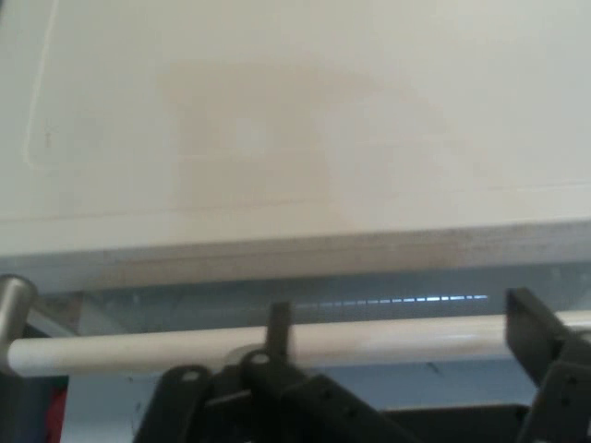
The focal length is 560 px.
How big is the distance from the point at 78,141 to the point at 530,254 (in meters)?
0.262

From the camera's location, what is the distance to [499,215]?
0.934 ft

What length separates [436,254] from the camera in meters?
0.302

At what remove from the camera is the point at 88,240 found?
0.971 ft

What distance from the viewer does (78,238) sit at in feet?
0.975

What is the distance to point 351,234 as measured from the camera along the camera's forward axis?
0.287 meters

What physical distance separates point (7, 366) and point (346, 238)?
0.590ft

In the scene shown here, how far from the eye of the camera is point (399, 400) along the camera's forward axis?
21.39 inches

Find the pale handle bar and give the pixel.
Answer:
[388,340]

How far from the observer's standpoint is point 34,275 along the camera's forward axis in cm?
31.0

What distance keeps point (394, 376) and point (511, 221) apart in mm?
312

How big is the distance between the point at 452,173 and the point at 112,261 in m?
0.188

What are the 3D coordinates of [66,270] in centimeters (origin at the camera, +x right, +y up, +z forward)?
(-12.5, -2.7, 30.7)

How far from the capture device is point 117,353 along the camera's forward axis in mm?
274

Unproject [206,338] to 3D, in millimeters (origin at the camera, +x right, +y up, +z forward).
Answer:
(-44, -58, 274)
